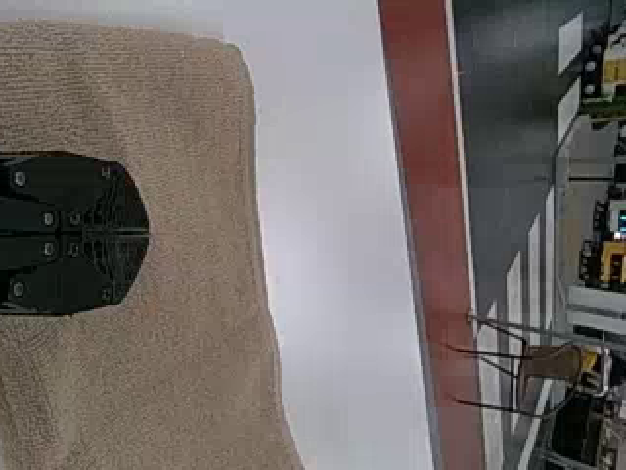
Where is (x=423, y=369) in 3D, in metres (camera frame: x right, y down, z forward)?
(0.720, 0.879, 2.817)

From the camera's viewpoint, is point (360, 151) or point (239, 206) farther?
point (360, 151)

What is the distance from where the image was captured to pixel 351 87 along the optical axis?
0.39 meters

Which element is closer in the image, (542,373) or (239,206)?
(239,206)

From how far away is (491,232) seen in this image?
3877mm

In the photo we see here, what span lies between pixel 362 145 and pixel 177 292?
238 millimetres

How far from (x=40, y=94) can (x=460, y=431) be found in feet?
13.29

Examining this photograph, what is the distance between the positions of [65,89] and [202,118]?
84 mm

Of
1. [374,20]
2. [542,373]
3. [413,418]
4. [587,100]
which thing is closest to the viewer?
[374,20]

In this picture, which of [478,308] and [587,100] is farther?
[587,100]

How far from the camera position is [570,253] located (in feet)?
25.11

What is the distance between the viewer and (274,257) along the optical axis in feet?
1.08

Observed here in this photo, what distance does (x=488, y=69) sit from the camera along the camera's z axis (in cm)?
338.5

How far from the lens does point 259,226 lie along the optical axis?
12.33 inches

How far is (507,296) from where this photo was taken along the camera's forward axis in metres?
4.51

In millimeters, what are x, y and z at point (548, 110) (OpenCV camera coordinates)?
(3014, -1596, 5561)

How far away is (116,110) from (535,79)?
543.7 centimetres

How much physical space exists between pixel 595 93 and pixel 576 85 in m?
0.67

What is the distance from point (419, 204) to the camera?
2547mm

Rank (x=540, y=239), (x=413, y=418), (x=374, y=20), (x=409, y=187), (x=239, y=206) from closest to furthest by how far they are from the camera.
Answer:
1. (x=239, y=206)
2. (x=374, y=20)
3. (x=413, y=418)
4. (x=409, y=187)
5. (x=540, y=239)

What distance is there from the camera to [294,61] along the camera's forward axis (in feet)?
1.08

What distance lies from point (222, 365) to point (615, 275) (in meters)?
9.71

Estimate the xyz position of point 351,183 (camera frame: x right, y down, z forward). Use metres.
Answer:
(0.035, -0.049, 0.405)
